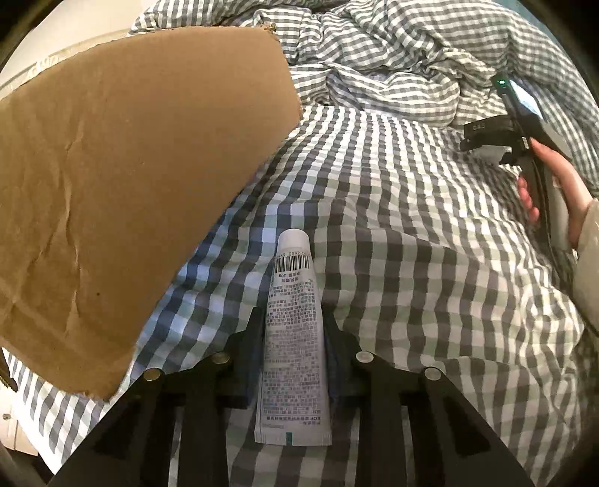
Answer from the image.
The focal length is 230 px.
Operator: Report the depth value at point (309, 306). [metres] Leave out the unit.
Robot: 0.112
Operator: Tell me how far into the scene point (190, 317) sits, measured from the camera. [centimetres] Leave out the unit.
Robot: 12.0
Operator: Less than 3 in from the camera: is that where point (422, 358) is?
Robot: no
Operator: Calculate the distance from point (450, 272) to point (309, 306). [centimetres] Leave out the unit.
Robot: 9.2
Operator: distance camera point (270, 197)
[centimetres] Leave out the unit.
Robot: 17.8
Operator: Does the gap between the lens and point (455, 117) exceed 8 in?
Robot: yes
